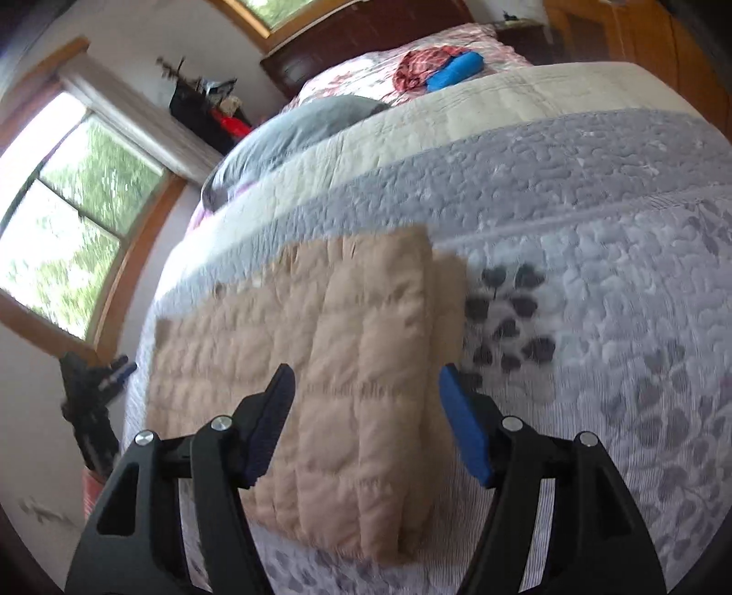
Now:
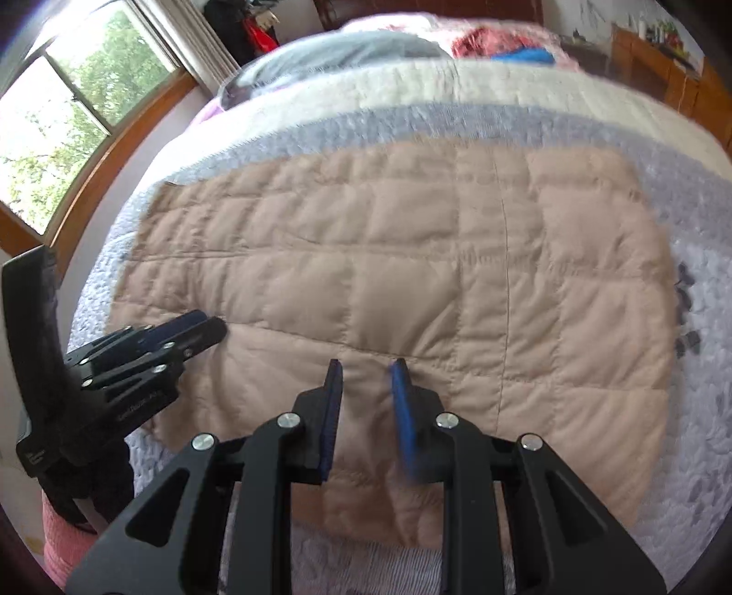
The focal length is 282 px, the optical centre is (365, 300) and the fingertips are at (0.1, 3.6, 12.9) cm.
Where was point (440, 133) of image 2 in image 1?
[310, 230]
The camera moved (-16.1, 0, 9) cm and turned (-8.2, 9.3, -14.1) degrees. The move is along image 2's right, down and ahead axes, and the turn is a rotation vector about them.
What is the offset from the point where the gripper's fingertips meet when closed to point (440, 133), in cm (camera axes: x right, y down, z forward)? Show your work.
Same point in image 1: (310, 230)
Lens distortion: too large to triangulate
Depth by eye ≈ 22.1 cm
Right of the camera ≈ 6.9 cm
Down from the camera ≈ -15.4 cm
From the fingertips = (right, down, depth) - fingertips = (6.9, -15.4, 22.1) - (0.1, 3.6, 12.9) = (6.8, -19.0, 9.2) cm
Between the fingers? no
